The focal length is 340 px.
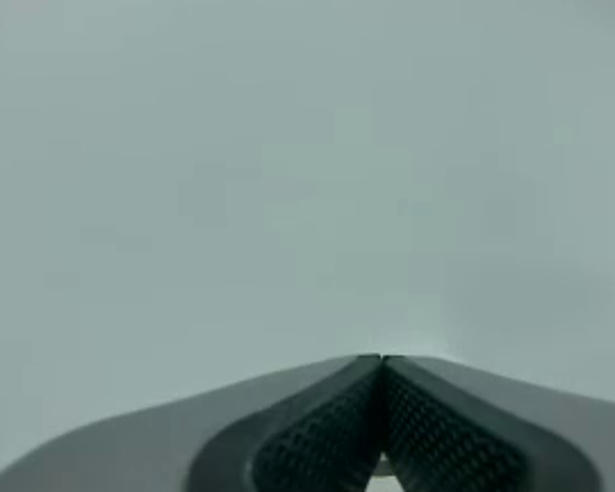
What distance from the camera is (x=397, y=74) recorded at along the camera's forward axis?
0.509 m

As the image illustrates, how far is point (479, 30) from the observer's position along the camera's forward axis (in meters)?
0.531

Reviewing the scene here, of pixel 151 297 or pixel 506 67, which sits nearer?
pixel 151 297

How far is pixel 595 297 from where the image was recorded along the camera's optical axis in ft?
1.560

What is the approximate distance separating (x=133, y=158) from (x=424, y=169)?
1.419 feet

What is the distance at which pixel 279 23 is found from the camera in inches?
20.24

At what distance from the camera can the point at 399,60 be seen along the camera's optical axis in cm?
51.3

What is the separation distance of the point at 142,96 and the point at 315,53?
28.5 centimetres

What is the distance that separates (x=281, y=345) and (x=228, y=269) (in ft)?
0.387

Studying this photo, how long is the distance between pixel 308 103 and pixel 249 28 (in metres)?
0.181

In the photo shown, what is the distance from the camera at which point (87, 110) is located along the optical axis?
1.585 feet

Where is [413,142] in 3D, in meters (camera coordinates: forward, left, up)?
(0.493, -0.162, 0.158)

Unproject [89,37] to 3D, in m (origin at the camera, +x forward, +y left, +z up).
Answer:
(0.500, 0.399, 0.341)

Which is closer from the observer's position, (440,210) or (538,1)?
(440,210)

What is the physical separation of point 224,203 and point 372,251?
213 mm

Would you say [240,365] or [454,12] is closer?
[240,365]

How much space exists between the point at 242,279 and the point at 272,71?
319 millimetres

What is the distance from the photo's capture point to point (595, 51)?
1.784 ft

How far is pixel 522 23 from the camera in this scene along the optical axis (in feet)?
1.772

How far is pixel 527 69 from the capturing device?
0.525 metres

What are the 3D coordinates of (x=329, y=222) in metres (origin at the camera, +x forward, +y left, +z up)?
(0.474, -0.029, 0.032)
